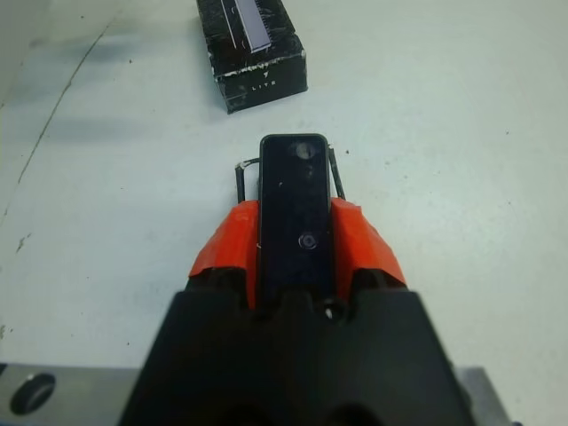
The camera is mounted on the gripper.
The spot at (x=176, y=169) sits sixteen centimetres from the camera.
Of the two, the spot at (x=553, y=85) and the spot at (x=508, y=261), the one nearest the camera is the spot at (x=508, y=261).
Going straight from the spot at (x=505, y=42) to the spot at (x=462, y=59) covers three centimetres.
From the viewpoint of this photo, the spot at (x=536, y=60) is sixteen centimetres away.
